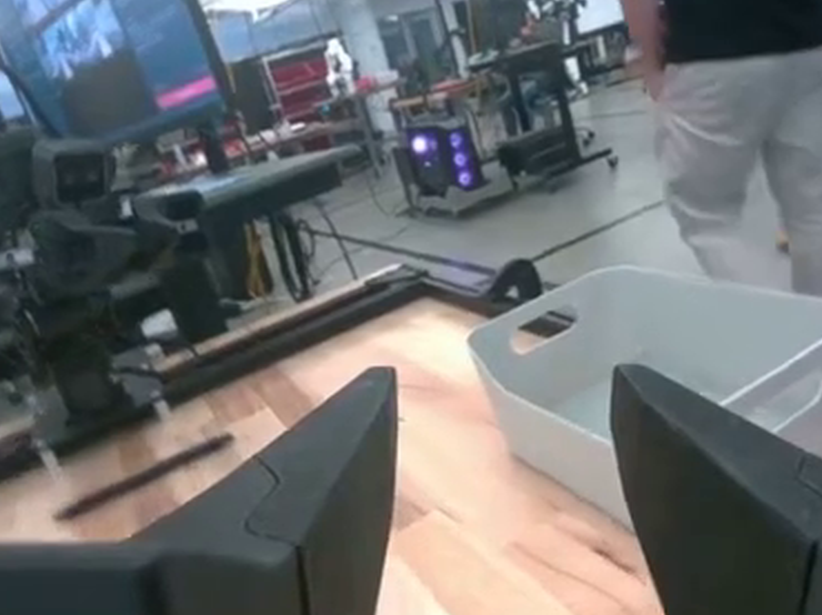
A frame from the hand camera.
please estimate depth for the white bin seen at (747, 343)
In mm, please. Use a full sentence.
Answer: The white bin seen at (747, 343) sits 425 mm from the camera.
In which lateral direction, left or right, does the white bin seen at (747, 343) sit relative to the gripper? Use a full sentence.
Answer: From the hand's current position, the white bin seen at (747, 343) is to the right.
